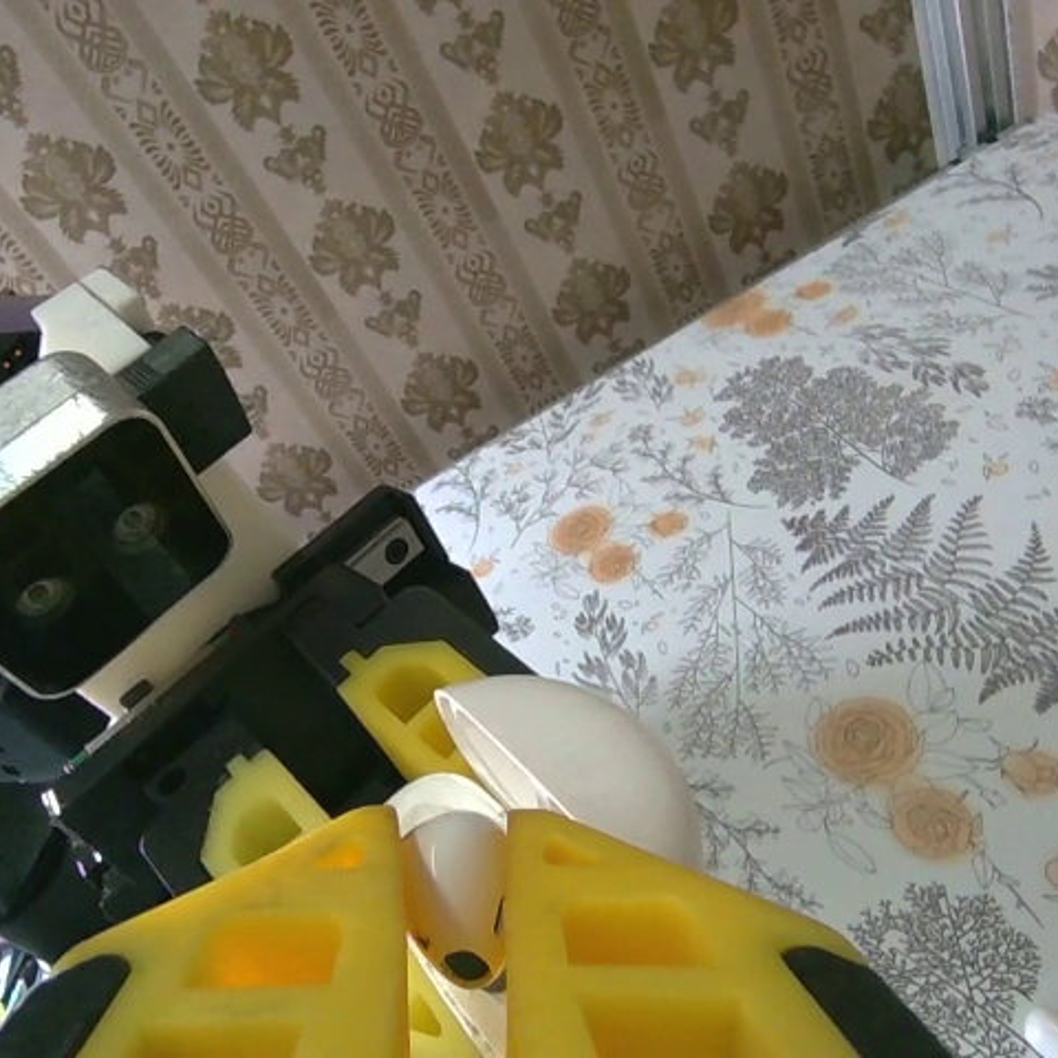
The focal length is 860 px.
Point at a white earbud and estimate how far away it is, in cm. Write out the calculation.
Location: (452, 854)
Edges: (455, 812), (455, 981)
Size in pixels = 981 - 812 = 169 px
True size ~ 1.7 cm
Distance = focal length * true size / size in pixels = 860 * 1.7 / 169 = 8.7 cm
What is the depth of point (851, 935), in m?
0.300
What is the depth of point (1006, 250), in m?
0.520
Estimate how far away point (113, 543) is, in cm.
13.2
